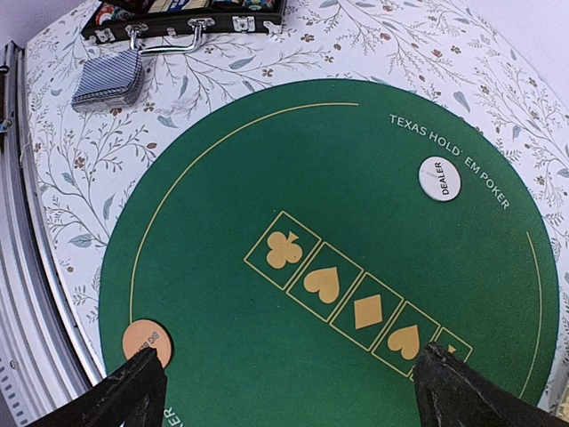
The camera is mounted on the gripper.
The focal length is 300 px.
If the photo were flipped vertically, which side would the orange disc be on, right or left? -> left
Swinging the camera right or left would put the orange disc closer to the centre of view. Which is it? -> left
